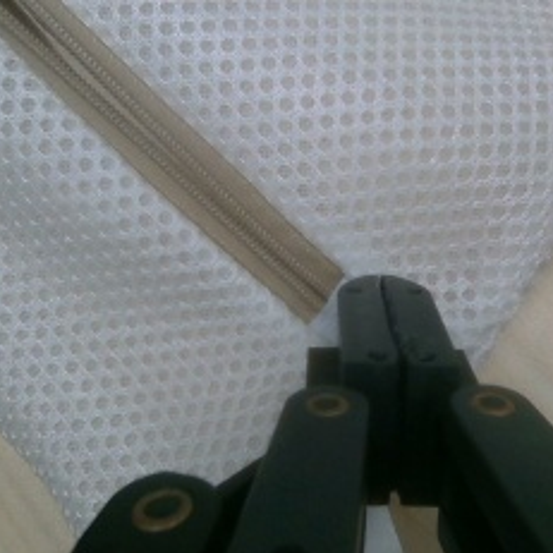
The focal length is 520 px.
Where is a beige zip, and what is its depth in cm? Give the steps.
Pixel: (173, 168)
Edges: (135, 166), (181, 118)
Span in the image = sqrt((181 - 135)**2 + (166 - 118)**2) = 66 px
Real span ~ 1.3 cm
Depth = focal length * real span / span in the image = 520 * 1.3 / 66 = 10.2 cm
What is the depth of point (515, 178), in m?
0.110
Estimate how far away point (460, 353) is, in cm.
7.8
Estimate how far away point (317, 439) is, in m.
0.061
